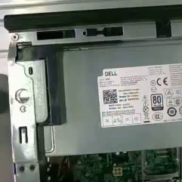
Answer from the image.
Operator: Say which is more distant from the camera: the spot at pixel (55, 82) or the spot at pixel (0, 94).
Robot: spot at pixel (0, 94)
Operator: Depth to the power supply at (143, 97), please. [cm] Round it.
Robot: 22
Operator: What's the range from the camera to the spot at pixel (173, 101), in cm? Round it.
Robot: 22
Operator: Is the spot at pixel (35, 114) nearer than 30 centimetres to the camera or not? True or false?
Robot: true
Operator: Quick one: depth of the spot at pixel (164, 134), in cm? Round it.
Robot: 22
